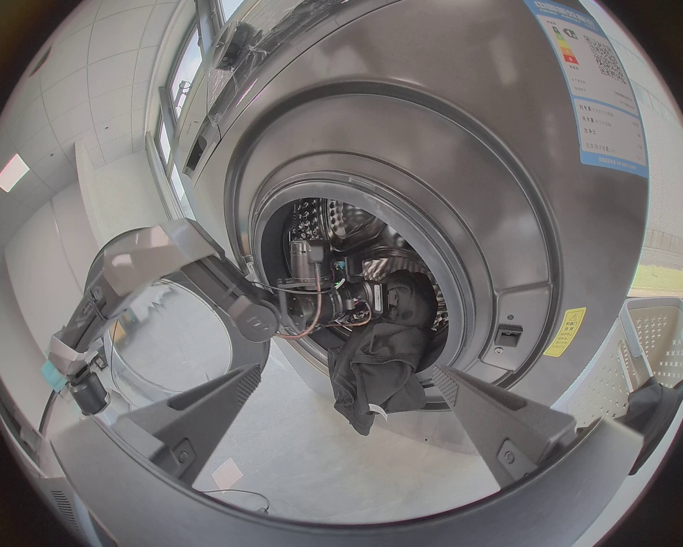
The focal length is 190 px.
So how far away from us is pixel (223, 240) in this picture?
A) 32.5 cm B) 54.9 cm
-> A)
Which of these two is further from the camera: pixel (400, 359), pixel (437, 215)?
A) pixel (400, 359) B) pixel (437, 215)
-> A)
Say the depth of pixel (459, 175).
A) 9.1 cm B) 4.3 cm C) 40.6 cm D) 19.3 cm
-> A)
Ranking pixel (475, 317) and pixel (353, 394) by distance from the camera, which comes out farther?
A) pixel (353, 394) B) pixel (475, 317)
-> A)
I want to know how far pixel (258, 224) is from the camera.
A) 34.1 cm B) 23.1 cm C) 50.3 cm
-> B)
